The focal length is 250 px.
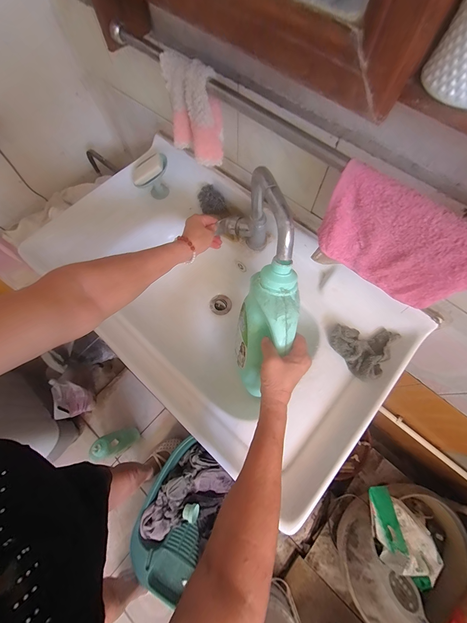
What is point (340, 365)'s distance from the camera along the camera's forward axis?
505mm

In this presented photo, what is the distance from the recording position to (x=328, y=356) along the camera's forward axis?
1.684 ft

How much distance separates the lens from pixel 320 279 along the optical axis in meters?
0.574

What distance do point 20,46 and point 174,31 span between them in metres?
0.756

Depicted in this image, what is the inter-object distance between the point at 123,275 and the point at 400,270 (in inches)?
15.80

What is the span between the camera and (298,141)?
33.2cm

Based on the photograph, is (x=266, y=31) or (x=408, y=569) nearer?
(x=266, y=31)

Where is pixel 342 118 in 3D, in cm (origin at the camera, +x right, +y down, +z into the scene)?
(15.9, -28.3, 36.6)

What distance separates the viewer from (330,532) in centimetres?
105.2

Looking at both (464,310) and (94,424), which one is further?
(94,424)

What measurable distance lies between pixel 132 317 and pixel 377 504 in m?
1.025

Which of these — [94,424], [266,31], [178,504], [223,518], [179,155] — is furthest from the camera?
[94,424]

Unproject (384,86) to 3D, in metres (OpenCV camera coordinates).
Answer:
(0.124, -0.185, 0.206)

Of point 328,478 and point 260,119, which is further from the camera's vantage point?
point 328,478

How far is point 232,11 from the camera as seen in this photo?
25.0 centimetres

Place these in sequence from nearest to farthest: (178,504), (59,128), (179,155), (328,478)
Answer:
1. (328,478)
2. (179,155)
3. (59,128)
4. (178,504)

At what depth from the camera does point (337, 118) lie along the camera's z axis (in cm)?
36.9

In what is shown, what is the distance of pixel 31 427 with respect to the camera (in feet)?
3.011

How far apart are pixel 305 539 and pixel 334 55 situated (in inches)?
58.64

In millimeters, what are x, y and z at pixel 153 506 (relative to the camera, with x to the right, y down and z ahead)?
(-317, 767, 982)

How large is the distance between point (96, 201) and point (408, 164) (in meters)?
0.661

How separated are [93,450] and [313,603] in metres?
1.045

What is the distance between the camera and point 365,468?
115.6cm
